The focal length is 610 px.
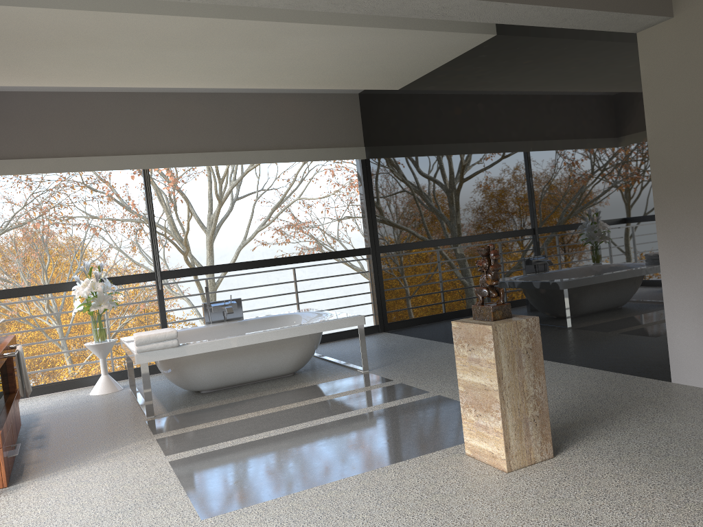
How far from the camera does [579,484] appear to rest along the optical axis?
265 cm

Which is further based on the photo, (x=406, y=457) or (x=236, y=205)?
(x=236, y=205)

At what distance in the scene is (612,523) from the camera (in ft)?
7.48

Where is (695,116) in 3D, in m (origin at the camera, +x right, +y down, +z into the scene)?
(2.08, -0.85, 3.68)

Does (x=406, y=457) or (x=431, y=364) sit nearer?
(x=406, y=457)

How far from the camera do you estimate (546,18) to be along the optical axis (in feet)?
11.5

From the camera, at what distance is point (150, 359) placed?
4.64 metres

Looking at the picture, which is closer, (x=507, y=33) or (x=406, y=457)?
(x=406, y=457)

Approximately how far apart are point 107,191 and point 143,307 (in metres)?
19.3

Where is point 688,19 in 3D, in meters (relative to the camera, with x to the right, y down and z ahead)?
(2.03, -1.43, 3.66)

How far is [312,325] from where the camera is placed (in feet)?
17.1

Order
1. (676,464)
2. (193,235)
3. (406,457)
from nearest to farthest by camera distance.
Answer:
(676,464), (406,457), (193,235)

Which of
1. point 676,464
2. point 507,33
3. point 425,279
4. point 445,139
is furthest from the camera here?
point 425,279

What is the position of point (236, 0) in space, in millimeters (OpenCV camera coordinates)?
(-525, -1175, 2781)

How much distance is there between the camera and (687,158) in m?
3.76

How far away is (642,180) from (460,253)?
85.9 inches

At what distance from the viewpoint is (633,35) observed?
4.01m

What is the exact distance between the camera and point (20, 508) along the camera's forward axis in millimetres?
3083

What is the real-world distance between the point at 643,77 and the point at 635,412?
2137mm

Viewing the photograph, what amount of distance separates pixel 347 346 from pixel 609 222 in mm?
3423

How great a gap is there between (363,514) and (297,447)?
103 centimetres

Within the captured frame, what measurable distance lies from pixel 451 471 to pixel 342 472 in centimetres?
55

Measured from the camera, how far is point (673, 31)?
375 cm
